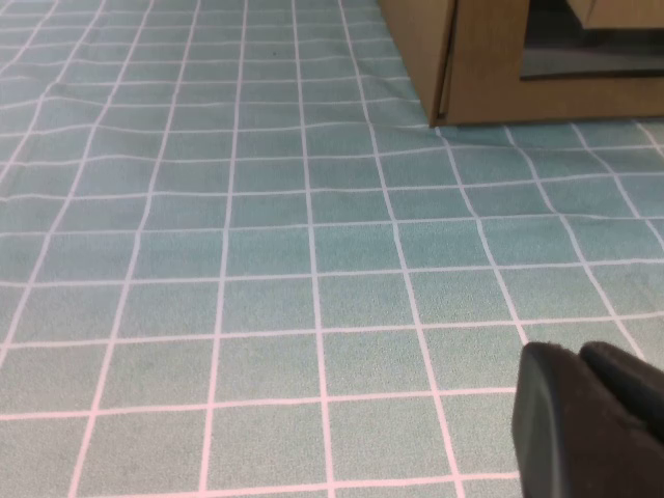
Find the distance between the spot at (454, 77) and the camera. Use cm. About 40.4 centimeters.
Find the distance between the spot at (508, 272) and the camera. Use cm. About 32.6 centimeters.
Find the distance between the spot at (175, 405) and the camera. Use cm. About 26.3 centimeters.
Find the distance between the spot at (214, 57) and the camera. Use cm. About 52.8 centimeters.
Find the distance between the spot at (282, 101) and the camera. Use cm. About 46.9 centimeters.
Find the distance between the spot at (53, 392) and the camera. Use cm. About 26.7 centimeters.
